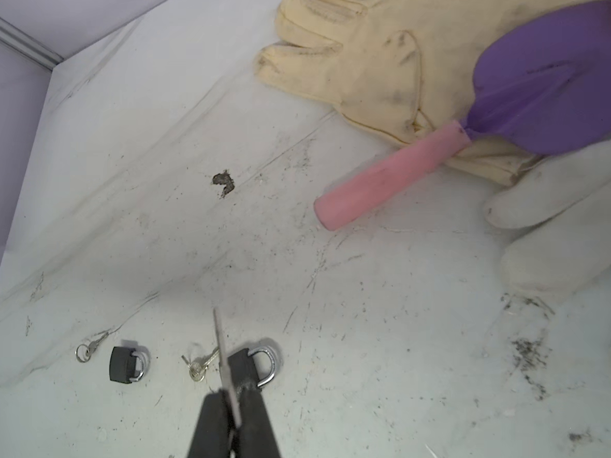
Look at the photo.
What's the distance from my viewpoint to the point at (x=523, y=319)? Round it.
I'd estimate 9 inches.
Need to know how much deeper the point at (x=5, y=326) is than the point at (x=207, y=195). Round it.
About 6 inches further away.
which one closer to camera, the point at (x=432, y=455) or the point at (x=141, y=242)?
The point at (x=432, y=455) is the nearer one.
